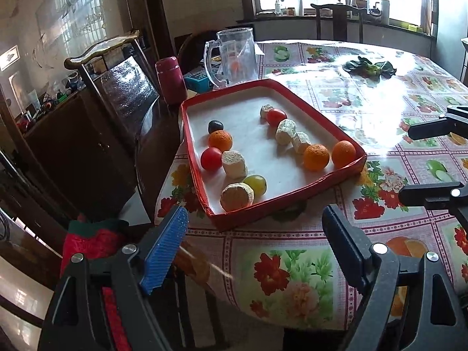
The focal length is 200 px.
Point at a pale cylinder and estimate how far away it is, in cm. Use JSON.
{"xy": [234, 163], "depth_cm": 24.4}
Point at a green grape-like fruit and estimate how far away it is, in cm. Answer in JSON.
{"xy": [255, 183], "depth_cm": 22.6}
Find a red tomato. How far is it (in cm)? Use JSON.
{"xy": [211, 158], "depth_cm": 26.4}
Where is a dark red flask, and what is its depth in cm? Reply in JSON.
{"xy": [170, 84], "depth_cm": 50.4}
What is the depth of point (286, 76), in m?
0.51
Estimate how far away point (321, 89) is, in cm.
44.2
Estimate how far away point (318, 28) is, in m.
1.36
